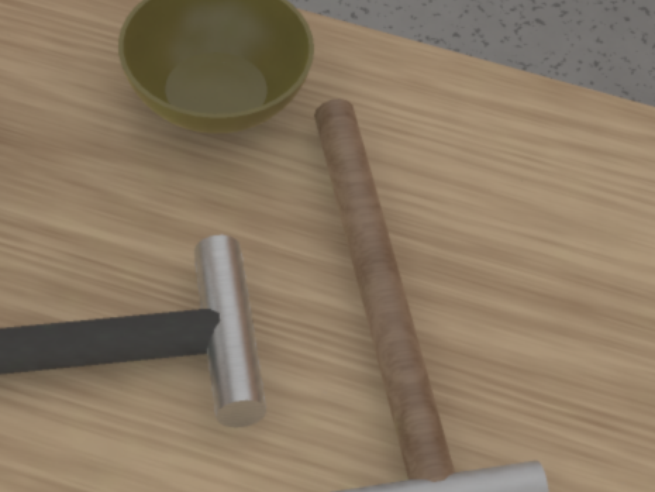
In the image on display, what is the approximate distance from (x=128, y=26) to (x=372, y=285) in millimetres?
229

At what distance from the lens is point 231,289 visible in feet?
3.086

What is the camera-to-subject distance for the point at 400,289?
0.952 meters

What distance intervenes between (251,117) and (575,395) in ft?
0.812

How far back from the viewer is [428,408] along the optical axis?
0.903 meters

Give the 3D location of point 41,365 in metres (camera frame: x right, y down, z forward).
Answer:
(-0.152, 0.064, 0.919)

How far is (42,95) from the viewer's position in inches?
41.55

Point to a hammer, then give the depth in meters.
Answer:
(404, 378), 0.912 meters

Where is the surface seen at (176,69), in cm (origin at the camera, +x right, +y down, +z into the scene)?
(-9.4, -11.0, 106.9)

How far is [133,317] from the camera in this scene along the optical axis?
928 mm

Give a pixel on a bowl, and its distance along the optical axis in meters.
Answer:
(216,54), 1.079 meters

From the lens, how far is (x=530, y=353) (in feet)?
3.141

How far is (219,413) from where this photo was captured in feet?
2.965

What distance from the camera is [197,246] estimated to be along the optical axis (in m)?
0.965
